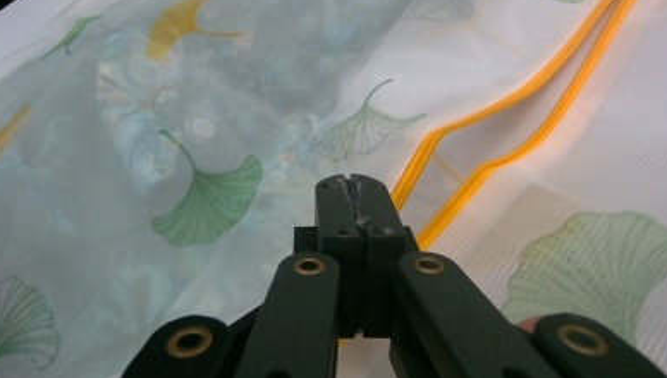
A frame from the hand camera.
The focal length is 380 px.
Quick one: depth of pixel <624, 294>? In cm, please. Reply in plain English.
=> The camera is separated from pixel <624, 294> by 11.2 cm.
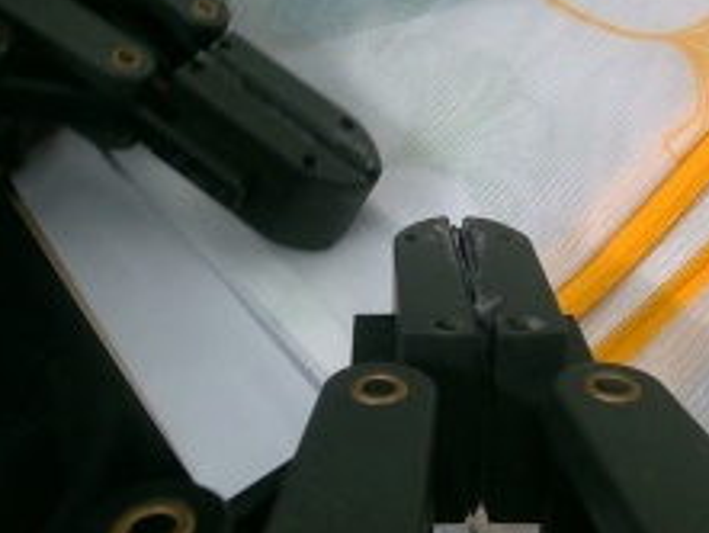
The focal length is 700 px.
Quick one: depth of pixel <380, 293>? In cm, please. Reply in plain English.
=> The camera is separated from pixel <380, 293> by 13.3 cm.
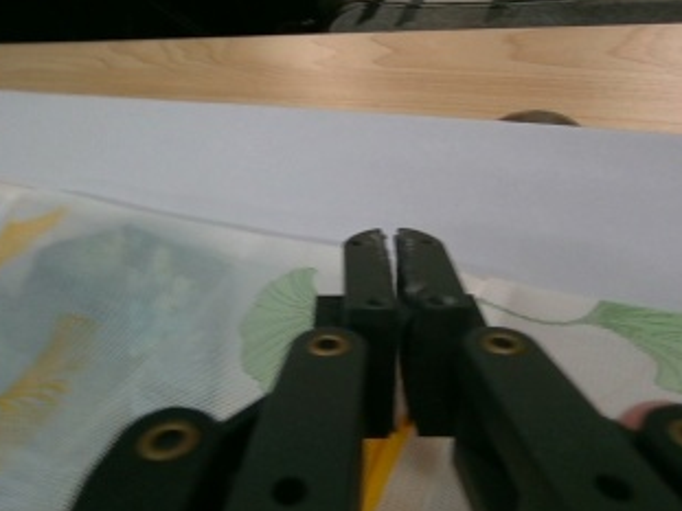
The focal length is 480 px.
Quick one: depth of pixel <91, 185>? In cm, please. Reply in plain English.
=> The camera is separated from pixel <91, 185> by 26.1 cm.
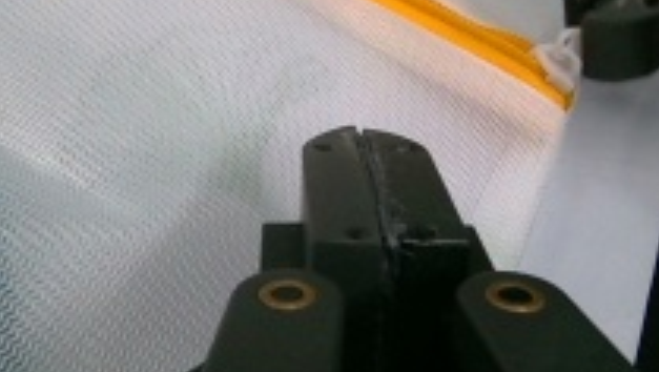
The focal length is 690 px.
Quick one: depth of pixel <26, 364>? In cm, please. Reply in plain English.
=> The camera is separated from pixel <26, 364> by 8.2 cm.
